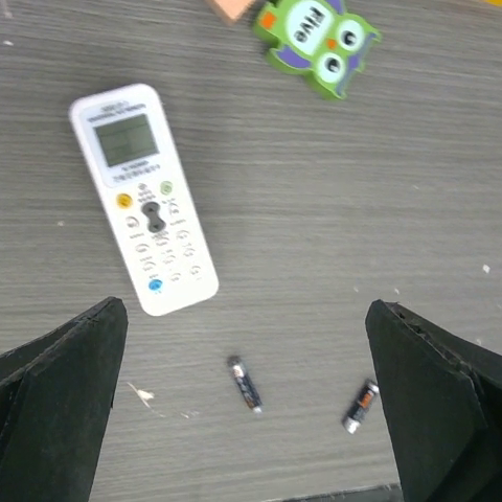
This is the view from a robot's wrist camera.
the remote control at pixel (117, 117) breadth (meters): 0.048
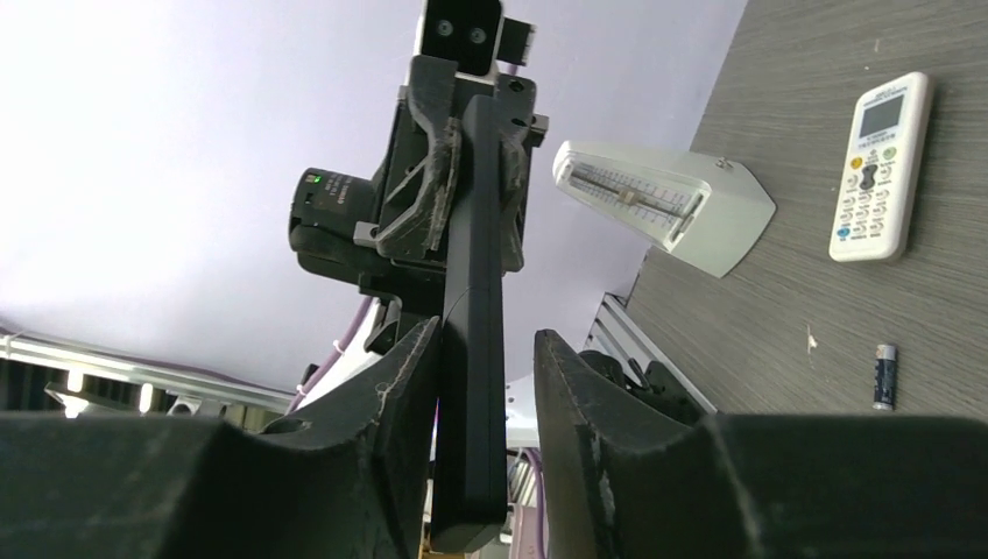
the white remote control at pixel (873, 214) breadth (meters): 0.051
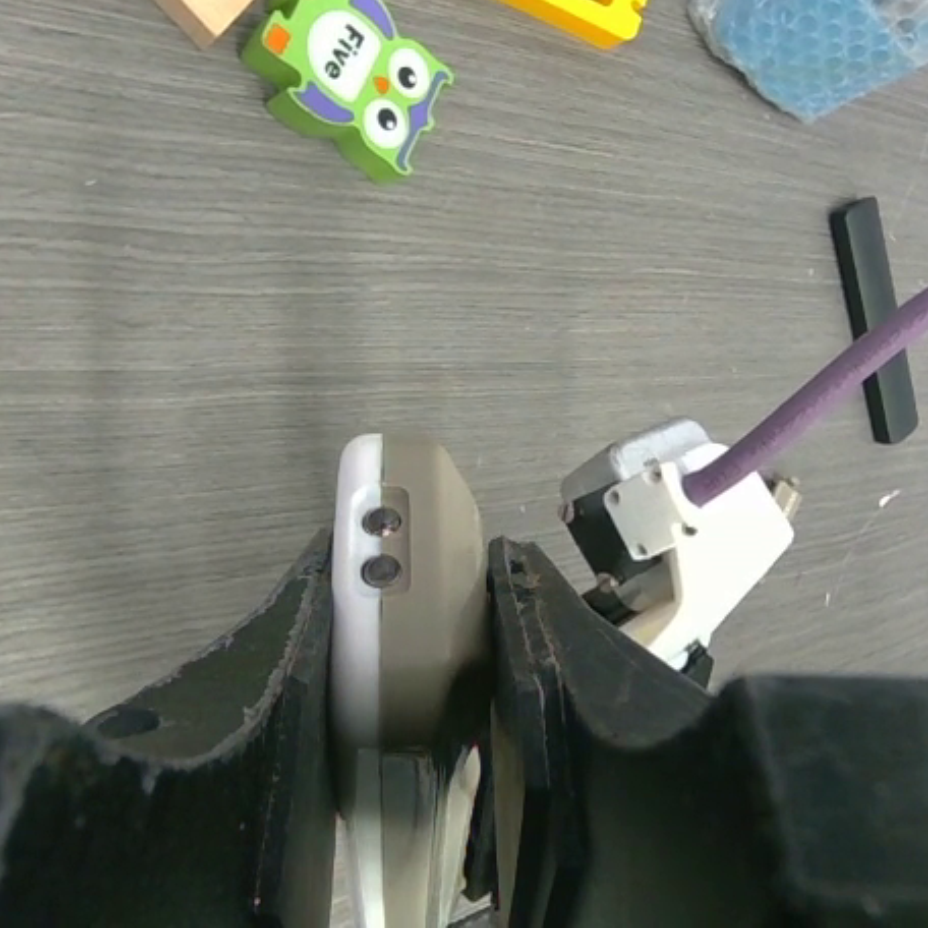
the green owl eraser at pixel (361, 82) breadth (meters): 0.069
